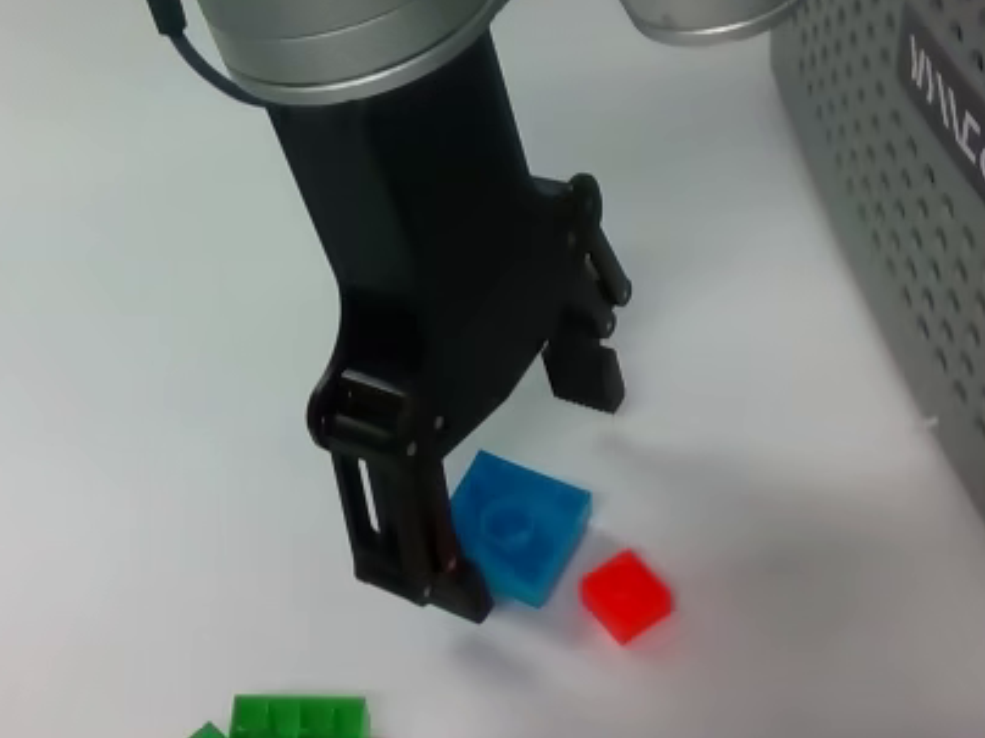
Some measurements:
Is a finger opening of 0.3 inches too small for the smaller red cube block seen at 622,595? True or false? True.
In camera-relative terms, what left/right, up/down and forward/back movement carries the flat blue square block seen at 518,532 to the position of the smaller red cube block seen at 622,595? 0.9 inches to the right, 0.5 inches down, 0.6 inches back.
